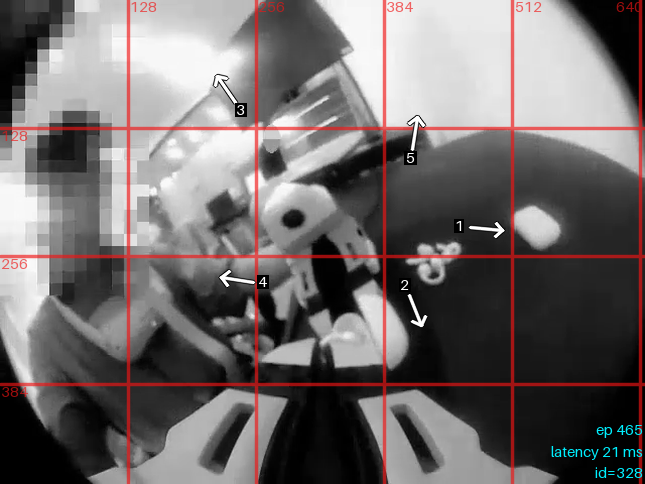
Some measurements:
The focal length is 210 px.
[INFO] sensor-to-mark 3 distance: 0.653 m.
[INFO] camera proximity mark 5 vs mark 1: Mark 1.
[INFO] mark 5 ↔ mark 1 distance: 1.208 m.
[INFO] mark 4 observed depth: 0.388 m.
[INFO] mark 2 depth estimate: 0.152 m.
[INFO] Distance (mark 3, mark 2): 1.098 m.
